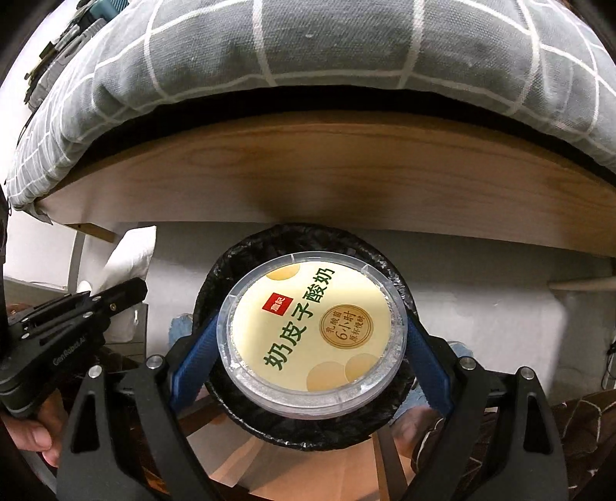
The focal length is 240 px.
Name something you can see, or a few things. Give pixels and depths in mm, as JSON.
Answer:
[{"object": "yellow yogurt cup", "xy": [312, 332], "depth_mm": 96}, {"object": "tissue", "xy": [131, 254], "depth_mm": 135}, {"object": "bin", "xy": [239, 262], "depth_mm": 289}]

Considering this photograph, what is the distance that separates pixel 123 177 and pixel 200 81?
191mm

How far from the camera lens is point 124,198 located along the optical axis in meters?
0.236

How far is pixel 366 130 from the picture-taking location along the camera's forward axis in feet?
0.372

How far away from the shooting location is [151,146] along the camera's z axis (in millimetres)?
139

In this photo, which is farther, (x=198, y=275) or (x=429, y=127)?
(x=198, y=275)

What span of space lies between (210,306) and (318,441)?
219mm

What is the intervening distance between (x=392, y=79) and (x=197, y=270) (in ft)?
2.021

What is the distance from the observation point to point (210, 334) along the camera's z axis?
0.094 m

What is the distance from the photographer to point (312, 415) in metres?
0.072

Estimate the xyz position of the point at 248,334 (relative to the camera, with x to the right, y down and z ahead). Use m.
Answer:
(-0.028, 0.036, 0.095)

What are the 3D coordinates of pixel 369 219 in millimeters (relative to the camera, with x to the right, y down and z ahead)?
(57, -33, 240)

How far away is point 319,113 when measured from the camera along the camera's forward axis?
114 millimetres

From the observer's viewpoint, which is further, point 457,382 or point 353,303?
point 353,303

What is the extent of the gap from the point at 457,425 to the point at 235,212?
27.4cm

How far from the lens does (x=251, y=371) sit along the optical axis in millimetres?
83

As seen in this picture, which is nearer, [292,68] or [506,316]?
[292,68]

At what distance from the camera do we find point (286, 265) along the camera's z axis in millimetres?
127
